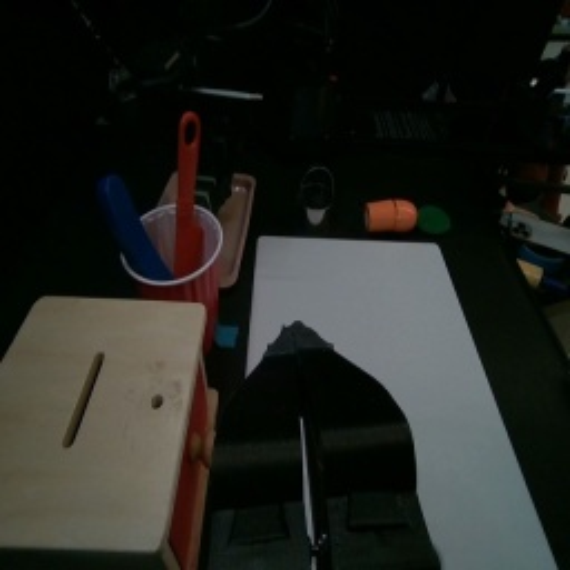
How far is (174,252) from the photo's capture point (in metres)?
0.35

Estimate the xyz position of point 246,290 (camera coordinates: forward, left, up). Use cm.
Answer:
(44.4, 5.2, -0.4)

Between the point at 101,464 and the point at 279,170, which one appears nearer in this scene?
the point at 101,464

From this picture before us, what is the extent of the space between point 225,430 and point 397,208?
469 mm

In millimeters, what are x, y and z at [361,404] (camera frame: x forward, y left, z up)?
(82, -18, -21)

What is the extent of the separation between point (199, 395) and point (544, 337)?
39.5 centimetres

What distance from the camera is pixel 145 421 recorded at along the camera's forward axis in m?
0.22

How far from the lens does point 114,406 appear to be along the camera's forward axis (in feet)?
0.75

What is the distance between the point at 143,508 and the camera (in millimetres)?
193

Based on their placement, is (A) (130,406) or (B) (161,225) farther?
(B) (161,225)

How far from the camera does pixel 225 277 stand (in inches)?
17.88

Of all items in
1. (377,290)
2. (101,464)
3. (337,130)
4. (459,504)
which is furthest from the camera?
(337,130)

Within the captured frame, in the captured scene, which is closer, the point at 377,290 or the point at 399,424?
the point at 399,424

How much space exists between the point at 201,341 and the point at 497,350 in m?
0.33

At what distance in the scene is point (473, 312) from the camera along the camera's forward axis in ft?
1.39

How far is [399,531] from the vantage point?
0.07 meters

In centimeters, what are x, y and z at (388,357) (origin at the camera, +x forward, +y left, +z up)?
(38.4, -11.4, -6.0)

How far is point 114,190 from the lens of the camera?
0.28 meters

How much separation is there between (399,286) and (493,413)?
0.16m

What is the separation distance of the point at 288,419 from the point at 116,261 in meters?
0.45

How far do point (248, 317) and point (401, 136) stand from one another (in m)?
0.48

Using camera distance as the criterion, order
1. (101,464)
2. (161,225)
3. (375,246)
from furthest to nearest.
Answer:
1. (375,246)
2. (161,225)
3. (101,464)

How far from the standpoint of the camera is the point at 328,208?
0.52m
